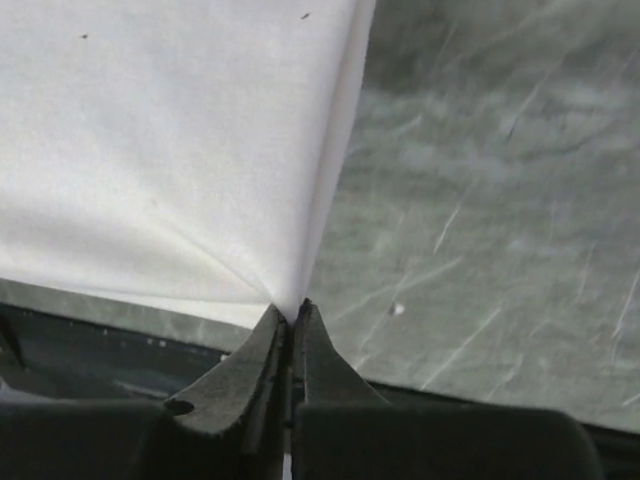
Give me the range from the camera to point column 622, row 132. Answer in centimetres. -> ~20.6 centimetres.
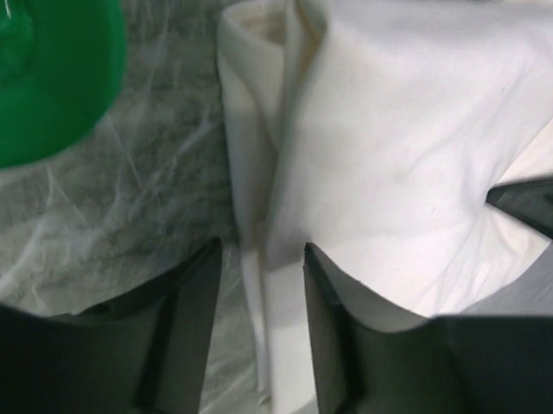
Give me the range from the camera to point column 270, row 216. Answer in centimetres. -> ~14.4 centimetres.
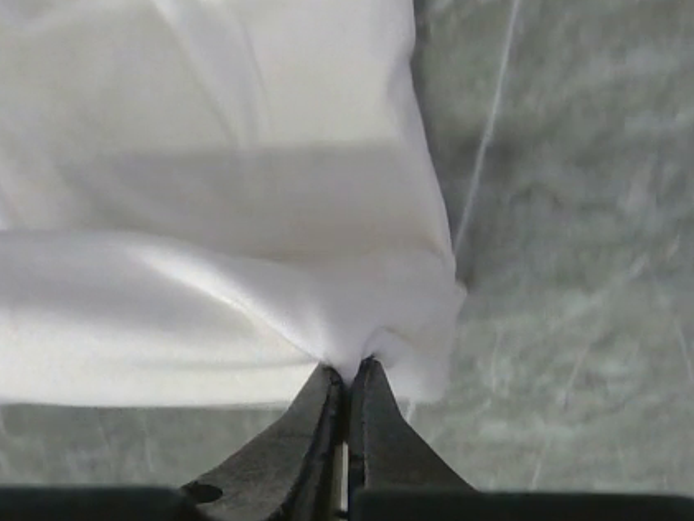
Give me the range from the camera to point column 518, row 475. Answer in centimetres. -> ~35.0 centimetres.
